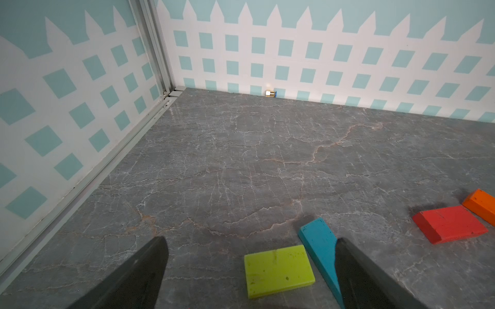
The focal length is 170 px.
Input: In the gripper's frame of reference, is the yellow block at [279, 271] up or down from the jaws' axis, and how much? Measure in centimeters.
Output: 7.3 centimeters down
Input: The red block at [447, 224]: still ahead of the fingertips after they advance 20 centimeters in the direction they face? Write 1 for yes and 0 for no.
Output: 0
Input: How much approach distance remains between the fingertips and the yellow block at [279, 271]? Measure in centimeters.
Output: about 3.0 centimeters
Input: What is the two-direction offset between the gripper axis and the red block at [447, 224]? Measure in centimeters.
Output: 22.1 centimeters to the right and 6.8 centimeters down
